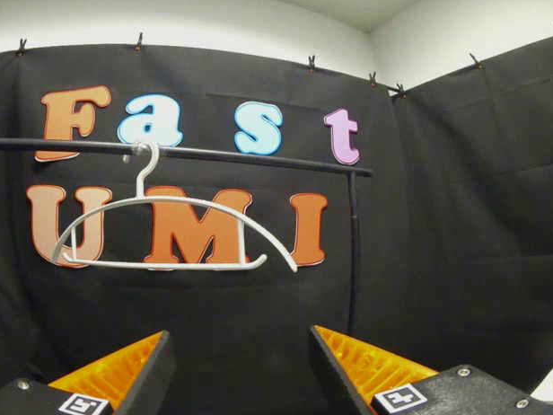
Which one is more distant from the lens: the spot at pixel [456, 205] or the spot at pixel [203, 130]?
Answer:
spot at pixel [456, 205]
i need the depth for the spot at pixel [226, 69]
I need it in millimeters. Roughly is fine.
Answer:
1119
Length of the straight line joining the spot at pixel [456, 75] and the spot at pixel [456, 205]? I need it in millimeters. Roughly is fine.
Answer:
767
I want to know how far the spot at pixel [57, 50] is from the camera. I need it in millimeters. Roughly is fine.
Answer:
814
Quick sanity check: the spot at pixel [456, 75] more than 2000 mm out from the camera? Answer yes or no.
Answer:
no
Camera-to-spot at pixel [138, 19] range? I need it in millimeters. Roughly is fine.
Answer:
1280
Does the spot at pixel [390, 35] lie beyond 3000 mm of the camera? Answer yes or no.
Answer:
no
